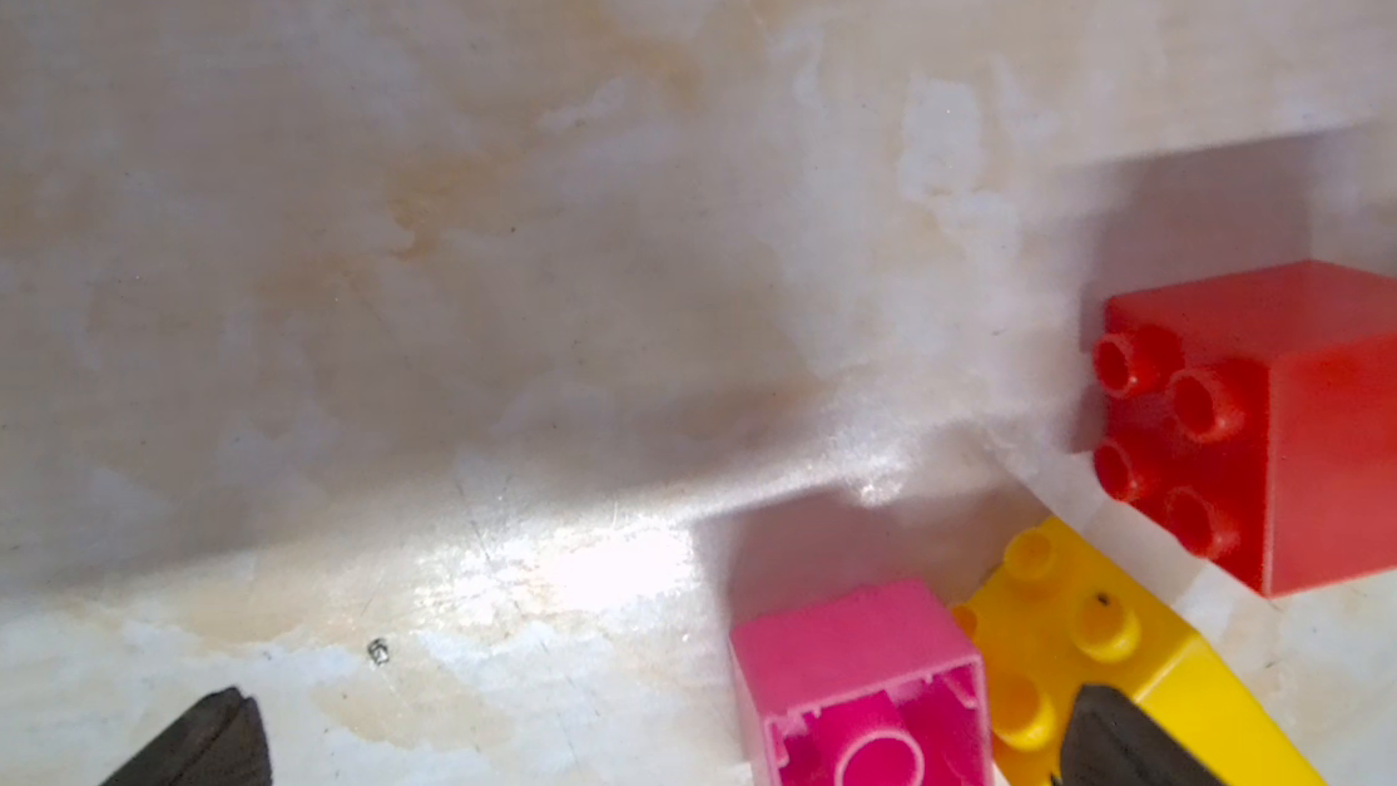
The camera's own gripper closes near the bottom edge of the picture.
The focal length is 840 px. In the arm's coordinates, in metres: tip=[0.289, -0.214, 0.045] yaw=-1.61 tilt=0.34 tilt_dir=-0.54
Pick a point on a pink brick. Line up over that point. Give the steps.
Pink brick: pixel (863, 746)
Going straight down, the gripper lands at: (610, 574)
Offset right in the picture ≈ 0.033 m
Offset up in the picture ≈ -0.016 m
Picture right, in the arm's axes = (cos(yaw), sin(yaw)) = (cos(-1.61), sin(-1.61)) = (-0.039, -0.999)
Picture up, in the arm's axes = (-sin(yaw), cos(yaw)) = (0.999, -0.039)
Move = offset right · picture right + offset up · picture up = 0.033 · (-0.039, -0.999) + (-0.016) · (0.999, -0.039) = (-0.017, -0.032) m
Goal = tip + move = (0.289, -0.214) + (-0.017, -0.032) = (0.272, -0.246) m
Length of the move = √((-0.017)² + (-0.032)²) = 0.036 m
Already lined up (within 0.02 m)? 0.036 ≥ 0.02, so no
